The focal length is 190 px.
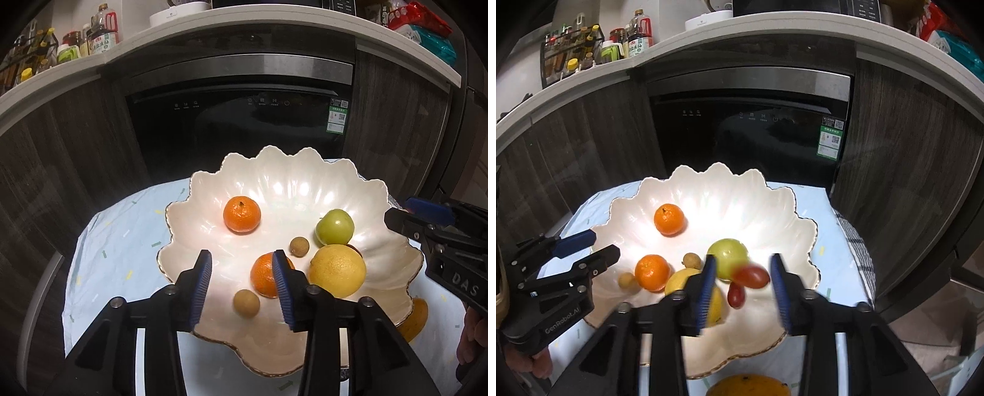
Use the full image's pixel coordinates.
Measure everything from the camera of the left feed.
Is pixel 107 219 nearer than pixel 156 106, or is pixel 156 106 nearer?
pixel 107 219

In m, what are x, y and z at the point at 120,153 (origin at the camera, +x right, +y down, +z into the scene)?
(-0.387, -0.173, 0.487)

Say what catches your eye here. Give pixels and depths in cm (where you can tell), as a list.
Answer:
- tabletop (122, 231): 25.5 cm
- mandarin (264, 274): 16.5 cm
- large yellow citrus (337, 271): 14.5 cm
- white counter (380, 33)
- black built-in appliance (238, 122): 42.0 cm
- green apple-like fruit (334, 227): 18.6 cm

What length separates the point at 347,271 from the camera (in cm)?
14.3

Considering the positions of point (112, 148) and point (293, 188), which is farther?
point (112, 148)

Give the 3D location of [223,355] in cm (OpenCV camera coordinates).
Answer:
(-1.8, 14.5, 14.1)

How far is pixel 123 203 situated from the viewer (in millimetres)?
303

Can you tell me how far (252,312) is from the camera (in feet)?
0.518

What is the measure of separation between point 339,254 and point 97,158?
58.1 cm

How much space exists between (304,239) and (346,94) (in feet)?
1.124

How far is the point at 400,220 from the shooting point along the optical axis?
111 mm

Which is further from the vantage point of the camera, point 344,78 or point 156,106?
point 156,106

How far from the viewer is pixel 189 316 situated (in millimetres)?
64

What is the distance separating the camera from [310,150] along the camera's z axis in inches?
10.56

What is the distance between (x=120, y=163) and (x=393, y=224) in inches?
25.87

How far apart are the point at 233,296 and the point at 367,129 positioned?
0.455m

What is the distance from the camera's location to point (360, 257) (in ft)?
0.503

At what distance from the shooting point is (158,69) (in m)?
0.337
